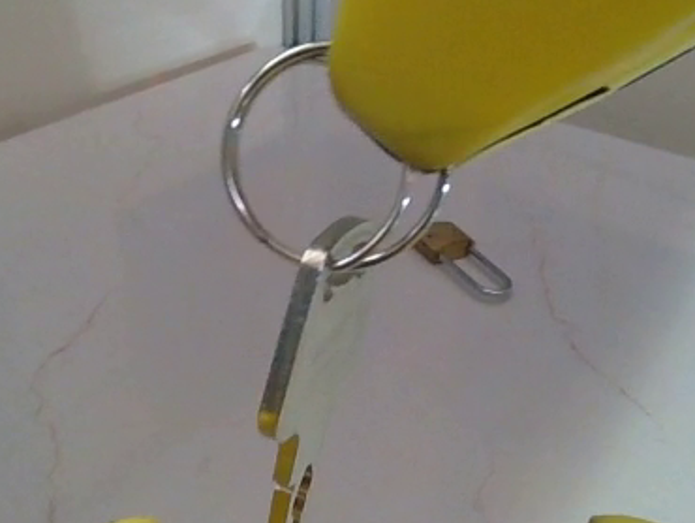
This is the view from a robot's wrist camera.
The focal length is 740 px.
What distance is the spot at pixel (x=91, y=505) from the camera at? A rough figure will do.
~28 centimeters

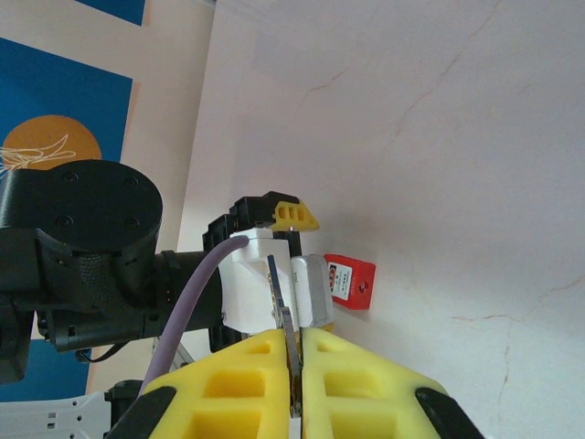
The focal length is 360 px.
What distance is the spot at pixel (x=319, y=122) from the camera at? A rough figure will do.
~39 centimeters

